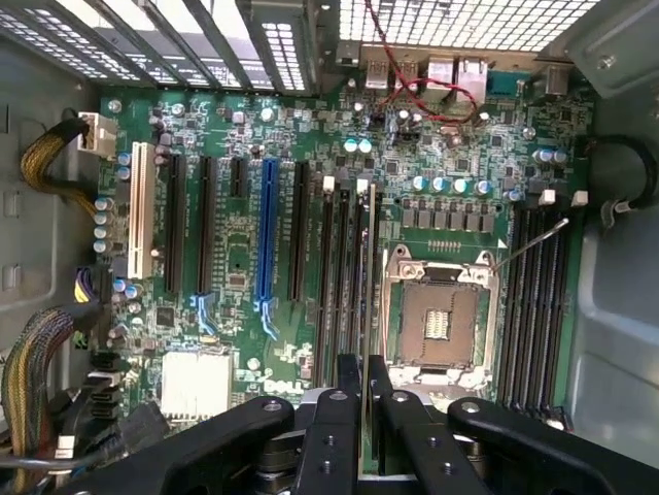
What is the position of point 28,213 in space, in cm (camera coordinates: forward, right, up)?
(21.9, -16.4, 2.1)

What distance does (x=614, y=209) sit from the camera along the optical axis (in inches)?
9.49

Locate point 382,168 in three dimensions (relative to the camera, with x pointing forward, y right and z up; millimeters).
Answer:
(265, 35, 54)

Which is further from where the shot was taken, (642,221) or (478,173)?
(478,173)

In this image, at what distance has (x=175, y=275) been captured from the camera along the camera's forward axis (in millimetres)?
265

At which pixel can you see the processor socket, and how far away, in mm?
(442, 320), 269 mm

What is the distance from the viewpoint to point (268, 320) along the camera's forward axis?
26.0cm

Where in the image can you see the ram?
[369,309]

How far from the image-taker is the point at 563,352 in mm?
268

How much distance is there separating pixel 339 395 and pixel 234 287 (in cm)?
17.0

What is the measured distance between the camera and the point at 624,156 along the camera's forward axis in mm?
232

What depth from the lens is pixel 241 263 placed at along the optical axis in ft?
0.89

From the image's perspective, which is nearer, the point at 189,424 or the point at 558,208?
the point at 558,208

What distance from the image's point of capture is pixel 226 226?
26.9cm

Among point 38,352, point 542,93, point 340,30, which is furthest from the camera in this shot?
point 542,93

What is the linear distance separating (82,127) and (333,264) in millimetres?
163

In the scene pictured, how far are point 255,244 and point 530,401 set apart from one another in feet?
0.69

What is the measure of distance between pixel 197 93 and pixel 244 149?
48mm

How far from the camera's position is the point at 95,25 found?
7.09 inches
